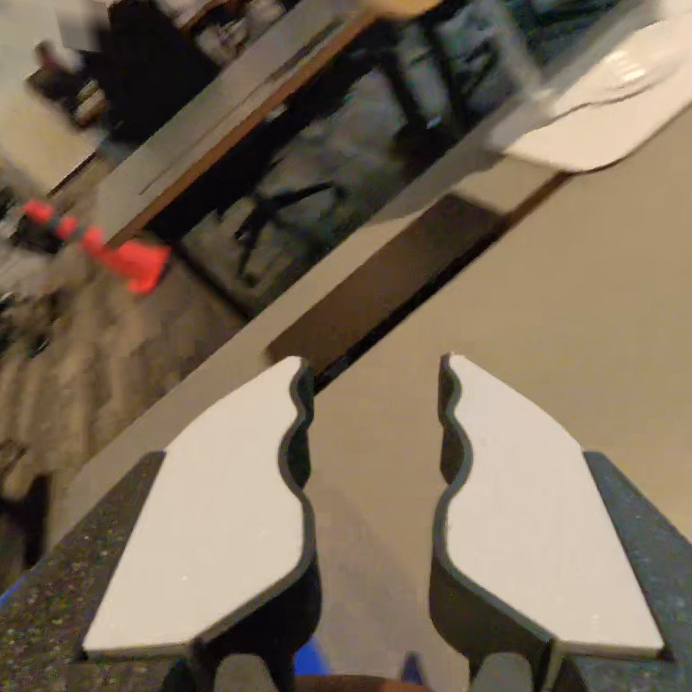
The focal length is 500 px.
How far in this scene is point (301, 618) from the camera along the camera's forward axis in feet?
0.226

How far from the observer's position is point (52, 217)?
294.8 centimetres

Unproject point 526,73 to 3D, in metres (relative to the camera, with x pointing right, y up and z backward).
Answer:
(0.167, 0.239, -0.476)

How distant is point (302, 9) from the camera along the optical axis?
1.971 metres

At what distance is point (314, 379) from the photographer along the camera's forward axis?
0.451 meters

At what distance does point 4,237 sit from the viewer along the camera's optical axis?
16.345 feet

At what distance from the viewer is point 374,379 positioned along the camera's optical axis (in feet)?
1.331

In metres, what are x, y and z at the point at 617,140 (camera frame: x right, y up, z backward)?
(0.228, 0.165, -0.423)

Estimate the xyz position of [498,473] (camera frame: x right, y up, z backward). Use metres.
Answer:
(0.028, -0.024, -0.086)

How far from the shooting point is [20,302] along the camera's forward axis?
446.3 cm

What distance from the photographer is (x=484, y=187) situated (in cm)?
49.3

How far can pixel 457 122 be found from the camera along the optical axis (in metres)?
2.160
